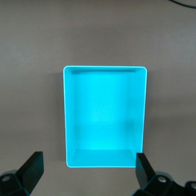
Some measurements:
fingertips → the empty bin at column 105, row 119: 0.405 m
